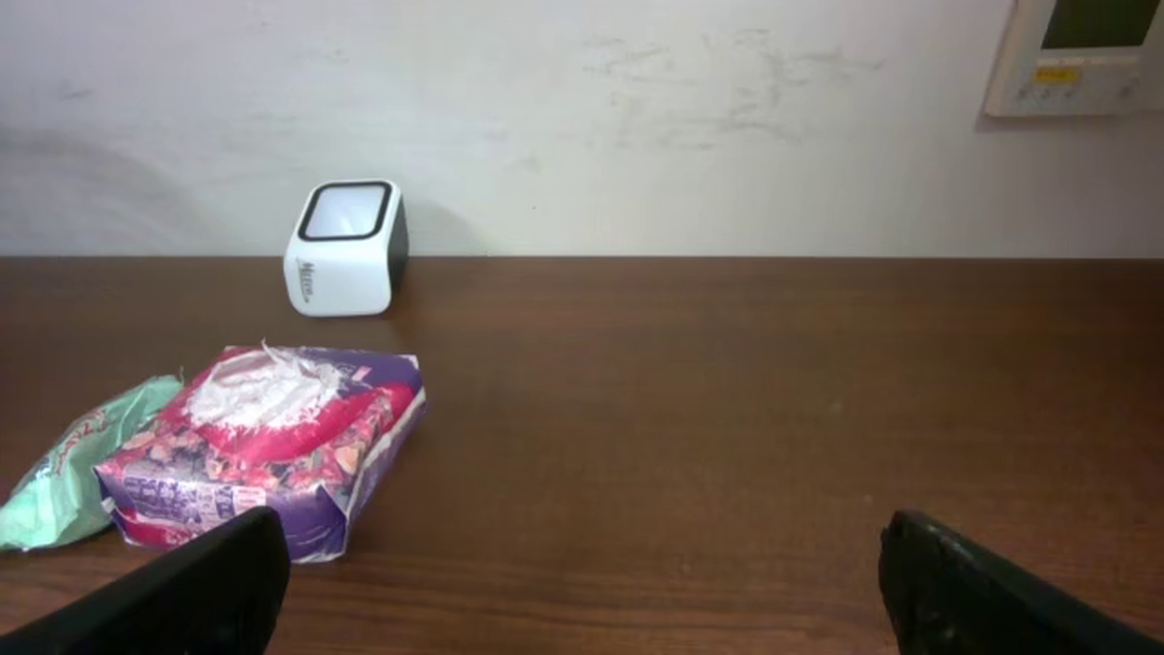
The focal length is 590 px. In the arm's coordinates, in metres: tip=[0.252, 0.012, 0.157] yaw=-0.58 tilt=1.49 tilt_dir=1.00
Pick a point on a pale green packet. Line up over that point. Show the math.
Pale green packet: at (50, 515)
Where the gripper would land: below the picture
Offset right in the picture ≈ -0.260 m
Offset up in the picture ≈ 0.133 m
Picture right, in the arm's axes = (cos(yaw), sin(yaw)) = (cos(-0.58), sin(-0.58)) = (0.836, -0.548)
Picture up, in the arm's axes = (-sin(yaw), cos(yaw)) = (0.548, 0.836)
Move = offset right × picture right + offset up × picture up = -0.260 × (0.836, -0.548) + 0.133 × (0.548, 0.836) = (-0.144, 0.254) m
Goal = tip + move = (0.252, 0.012) + (-0.144, 0.254) = (0.108, 0.266) m
Distance to move = √((-0.144)² + 0.254²) = 0.292 m
Lined up before the move (within 0.02 m)? 0.292 ≥ 0.02, so no
